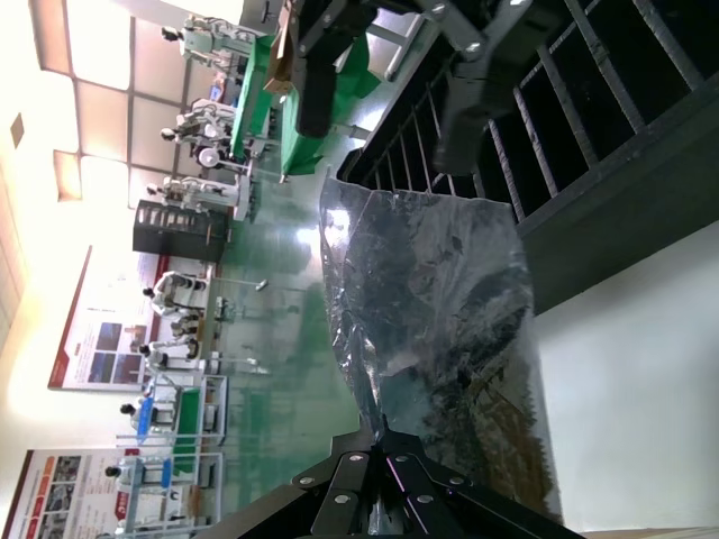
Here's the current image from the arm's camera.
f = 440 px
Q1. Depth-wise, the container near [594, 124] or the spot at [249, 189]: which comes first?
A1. container near [594, 124]

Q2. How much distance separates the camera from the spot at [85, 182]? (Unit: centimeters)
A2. 824.6

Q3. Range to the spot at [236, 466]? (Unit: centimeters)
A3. 557.9

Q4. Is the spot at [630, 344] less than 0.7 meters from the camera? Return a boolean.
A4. True

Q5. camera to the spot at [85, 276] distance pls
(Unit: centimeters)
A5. 802.5

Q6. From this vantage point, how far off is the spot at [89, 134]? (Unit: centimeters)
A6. 737.2

